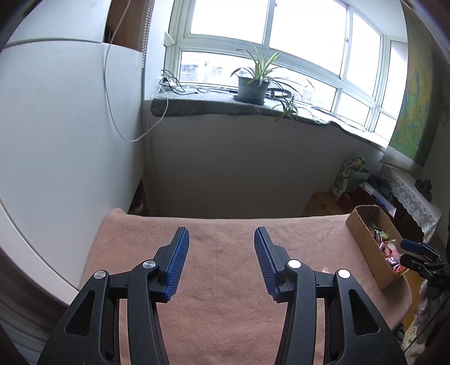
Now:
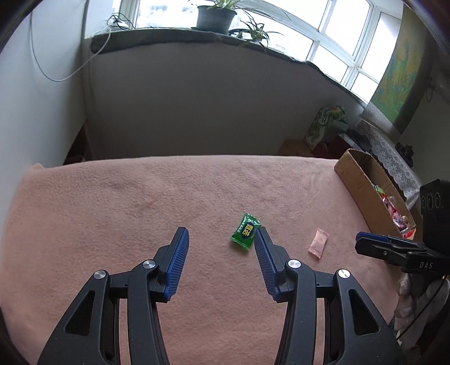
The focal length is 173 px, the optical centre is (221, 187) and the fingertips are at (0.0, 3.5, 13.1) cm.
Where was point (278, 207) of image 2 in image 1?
[298, 254]
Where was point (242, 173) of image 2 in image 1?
[276, 232]
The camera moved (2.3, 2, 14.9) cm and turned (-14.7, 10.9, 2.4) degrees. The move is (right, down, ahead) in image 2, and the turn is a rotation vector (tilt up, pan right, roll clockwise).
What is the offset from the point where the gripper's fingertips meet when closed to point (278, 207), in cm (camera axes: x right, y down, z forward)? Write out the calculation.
In image 1: (298, 254)
Lens distortion: too large to triangulate
Depth ~ 23.6 cm
Right of the camera ~ 8.0 cm
Down from the camera ~ 3.0 cm
From the fingertips = (right, down, depth) - fingertips = (8.0, 3.0, 23.6) - (0.0, 3.5, 13.1) = (8.0, -0.5, 10.5) cm
Between the fingers? no
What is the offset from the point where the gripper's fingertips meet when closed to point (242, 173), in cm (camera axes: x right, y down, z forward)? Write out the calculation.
In image 1: (276, 232)
Lens distortion: too large to triangulate
Depth ~ 26.3 cm
Right of the camera = (x - centre x) * depth / focal length = (242 - 221) * 26.3 / 173 = 3.2 cm
Down from the camera = (y - centre y) * depth / focal length = (173 - 187) * 26.3 / 173 = -2.1 cm
From the fingertips = (right, down, depth) - fingertips = (3.2, -2.1, 26.3) - (0.0, 3.5, 13.1) = (3.2, -5.6, 13.2) cm
Between the fingers? no
